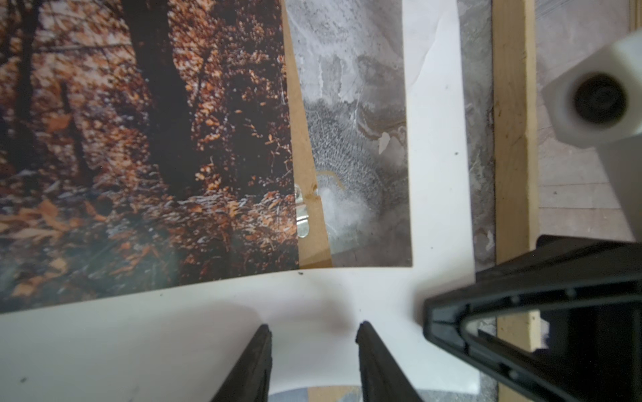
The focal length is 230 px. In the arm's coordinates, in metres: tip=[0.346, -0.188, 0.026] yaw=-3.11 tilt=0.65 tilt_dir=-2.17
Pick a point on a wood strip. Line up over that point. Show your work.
Wood strip: pixel (513, 13)
Where the gripper would land: (303, 327)
Gap right in the image ≈ 0.154 m
Gap up in the image ≈ 0.182 m
Image right, in the arm's axes = (cos(yaw), sin(yaw)) = (cos(-3.11), sin(-3.11)) = (-1.000, -0.032)
Image up, in the arm's axes = (-sin(yaw), cos(yaw)) = (0.032, -1.000)
Move = gap right × image right + gap up × image up = 0.154 × (-1.000, -0.032) + 0.182 × (0.032, -1.000) = (-0.148, -0.187) m
Target = tip + move = (0.346, -0.188) + (-0.148, -0.187) = (0.198, -0.375) m
Length of the move = √((-0.148)² + (-0.187)²) = 0.238 m
Lined up to begin with (within 0.02 m)? 0.238 ≥ 0.02, so no
